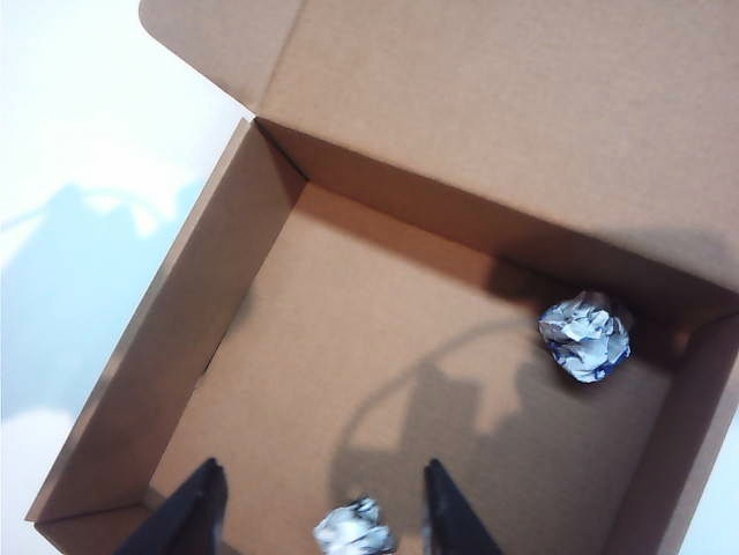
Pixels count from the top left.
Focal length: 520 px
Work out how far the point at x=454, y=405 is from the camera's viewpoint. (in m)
~0.233 m
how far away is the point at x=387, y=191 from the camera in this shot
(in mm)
~231 mm
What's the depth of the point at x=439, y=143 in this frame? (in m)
~0.197 m
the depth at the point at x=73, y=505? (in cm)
~22.2 cm
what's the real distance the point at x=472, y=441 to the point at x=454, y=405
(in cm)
~1.7 cm
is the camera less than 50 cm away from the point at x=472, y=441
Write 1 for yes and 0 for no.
1
